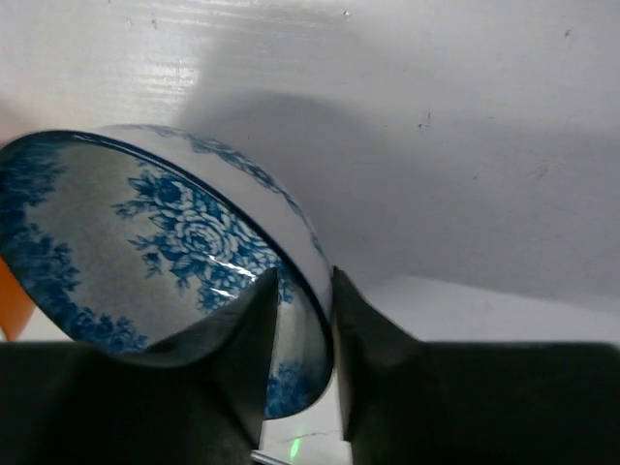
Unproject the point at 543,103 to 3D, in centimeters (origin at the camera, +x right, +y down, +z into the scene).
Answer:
(6.1, -3.5, 10.3)

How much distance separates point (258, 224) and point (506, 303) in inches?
4.18

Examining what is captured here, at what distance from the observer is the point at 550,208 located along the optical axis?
11.9cm

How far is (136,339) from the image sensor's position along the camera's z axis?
0.523 feet

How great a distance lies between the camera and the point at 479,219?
129 millimetres

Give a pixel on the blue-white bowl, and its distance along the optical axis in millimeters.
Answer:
[166,233], 159 millimeters

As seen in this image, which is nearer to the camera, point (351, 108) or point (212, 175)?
point (212, 175)

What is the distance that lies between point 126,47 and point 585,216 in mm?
162

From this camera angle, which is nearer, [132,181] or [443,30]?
[443,30]

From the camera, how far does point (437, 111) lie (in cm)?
11.3

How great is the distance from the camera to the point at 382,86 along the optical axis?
0.11 metres

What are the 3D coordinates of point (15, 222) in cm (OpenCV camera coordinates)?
(-9.8, -0.3, 12.2)

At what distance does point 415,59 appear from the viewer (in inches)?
4.18

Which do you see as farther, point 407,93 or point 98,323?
point 98,323

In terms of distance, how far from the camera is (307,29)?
11.0 cm

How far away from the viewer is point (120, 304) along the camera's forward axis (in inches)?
6.21

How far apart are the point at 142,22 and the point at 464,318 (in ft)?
0.53

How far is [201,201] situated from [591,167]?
0.13 meters
